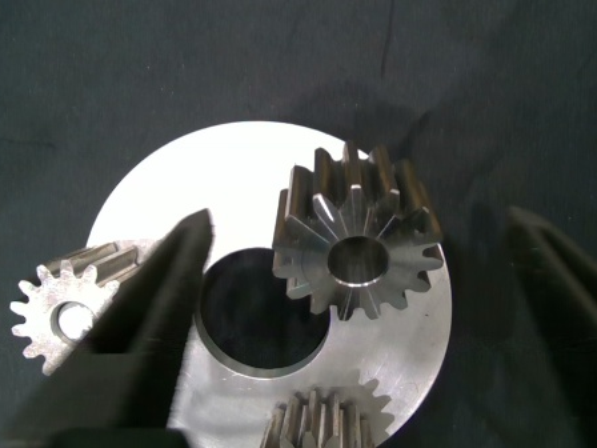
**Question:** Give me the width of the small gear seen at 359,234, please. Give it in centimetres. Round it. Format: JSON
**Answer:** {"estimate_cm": 4}

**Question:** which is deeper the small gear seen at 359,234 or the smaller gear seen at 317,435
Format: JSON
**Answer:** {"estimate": "smaller gear"}

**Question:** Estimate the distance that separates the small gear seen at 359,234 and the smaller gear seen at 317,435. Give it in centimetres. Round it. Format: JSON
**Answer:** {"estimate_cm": 8}

